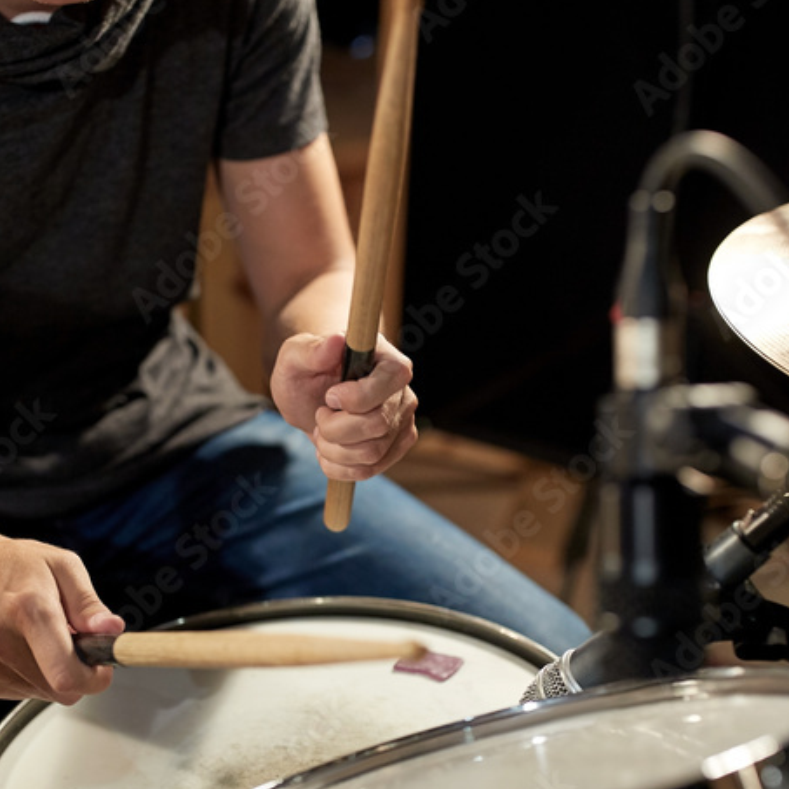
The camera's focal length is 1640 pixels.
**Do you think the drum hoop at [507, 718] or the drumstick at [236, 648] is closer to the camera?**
The drum hoop.

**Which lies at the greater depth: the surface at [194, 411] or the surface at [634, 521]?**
The surface at [194, 411].

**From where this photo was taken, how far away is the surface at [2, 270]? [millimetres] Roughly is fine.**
About 1102 millimeters.

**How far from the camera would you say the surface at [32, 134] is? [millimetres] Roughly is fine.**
About 1066 millimeters.

